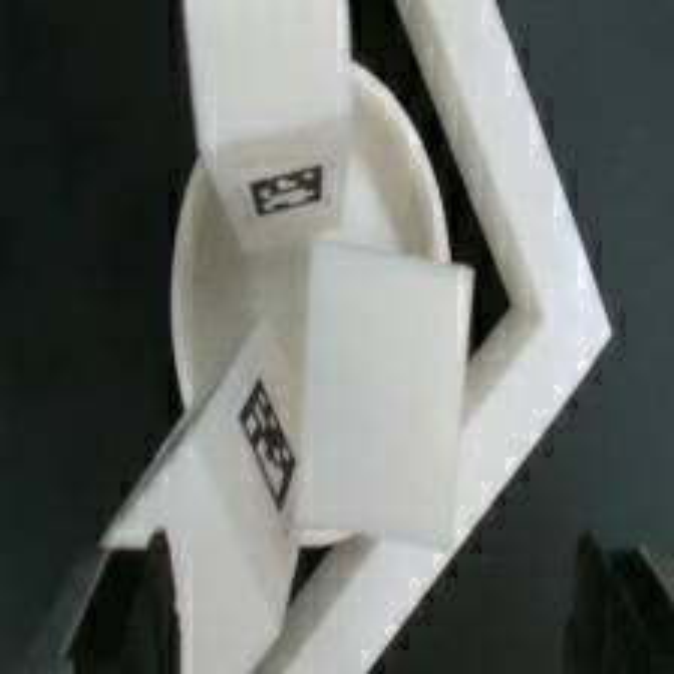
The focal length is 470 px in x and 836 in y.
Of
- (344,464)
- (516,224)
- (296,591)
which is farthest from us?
(296,591)

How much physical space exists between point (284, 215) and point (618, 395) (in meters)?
0.16

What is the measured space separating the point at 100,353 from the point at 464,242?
0.500ft

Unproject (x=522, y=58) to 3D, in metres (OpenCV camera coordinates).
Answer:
(0.076, -0.065, 0.201)

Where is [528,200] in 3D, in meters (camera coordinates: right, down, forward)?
(0.068, -0.027, 0.174)

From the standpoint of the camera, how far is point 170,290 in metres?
0.19

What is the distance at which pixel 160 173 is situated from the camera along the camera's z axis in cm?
19.0

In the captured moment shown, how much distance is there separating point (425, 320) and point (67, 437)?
160 millimetres

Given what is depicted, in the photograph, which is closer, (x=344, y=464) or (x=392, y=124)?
(x=344, y=464)

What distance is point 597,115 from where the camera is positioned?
206 mm

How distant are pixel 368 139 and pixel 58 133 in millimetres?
121

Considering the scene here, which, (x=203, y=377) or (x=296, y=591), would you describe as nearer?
(x=203, y=377)

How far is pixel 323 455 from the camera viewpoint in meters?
0.10

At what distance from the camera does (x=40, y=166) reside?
18.6 centimetres

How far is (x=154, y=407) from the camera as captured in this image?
0.642 ft

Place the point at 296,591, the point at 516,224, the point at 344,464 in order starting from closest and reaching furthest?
the point at 344,464, the point at 516,224, the point at 296,591

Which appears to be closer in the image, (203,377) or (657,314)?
(203,377)

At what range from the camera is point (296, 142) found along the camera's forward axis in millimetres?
115

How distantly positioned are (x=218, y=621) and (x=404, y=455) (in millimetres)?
51

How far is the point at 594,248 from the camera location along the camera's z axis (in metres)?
0.21

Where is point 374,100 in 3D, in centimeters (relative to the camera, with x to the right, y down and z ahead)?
(1.2, -4.8, 17.7)

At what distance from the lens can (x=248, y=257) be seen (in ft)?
0.62

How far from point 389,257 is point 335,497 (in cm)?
3.2
